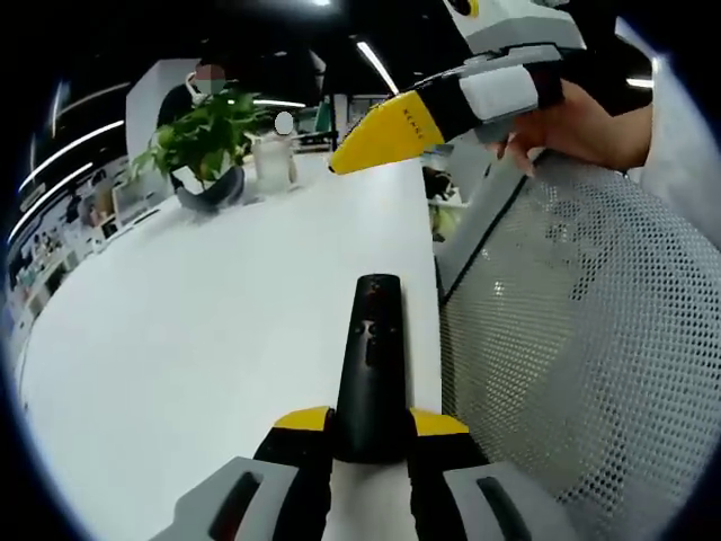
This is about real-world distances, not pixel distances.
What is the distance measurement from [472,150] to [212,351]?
4.179ft

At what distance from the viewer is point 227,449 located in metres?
0.099

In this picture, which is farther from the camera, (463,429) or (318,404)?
(318,404)

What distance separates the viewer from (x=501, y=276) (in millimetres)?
163

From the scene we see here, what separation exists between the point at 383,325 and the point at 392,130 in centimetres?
10.5

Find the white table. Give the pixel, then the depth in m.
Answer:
(203,338), 0.165 m

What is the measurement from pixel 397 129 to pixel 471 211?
16.8 centimetres

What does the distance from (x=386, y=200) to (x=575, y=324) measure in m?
0.397

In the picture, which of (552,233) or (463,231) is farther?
(463,231)

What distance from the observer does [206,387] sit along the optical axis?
0.131 metres

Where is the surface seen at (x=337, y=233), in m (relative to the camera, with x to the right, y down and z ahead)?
(-0.048, -0.073, 0.312)

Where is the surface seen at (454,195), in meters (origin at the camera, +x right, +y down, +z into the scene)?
(0.400, -0.453, 1.058)

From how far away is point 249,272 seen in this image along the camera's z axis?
243 mm

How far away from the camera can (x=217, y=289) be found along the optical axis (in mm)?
218

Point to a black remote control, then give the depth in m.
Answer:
(373,344), 0.131 m

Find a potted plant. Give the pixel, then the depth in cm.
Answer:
[208,140], 36.5 cm

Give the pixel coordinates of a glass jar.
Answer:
(274,158)

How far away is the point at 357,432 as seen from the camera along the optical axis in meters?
0.096

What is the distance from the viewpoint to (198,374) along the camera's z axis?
137 mm

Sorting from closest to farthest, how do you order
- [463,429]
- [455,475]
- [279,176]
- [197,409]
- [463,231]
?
[455,475]
[463,429]
[197,409]
[463,231]
[279,176]

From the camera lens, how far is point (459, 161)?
1.104 meters
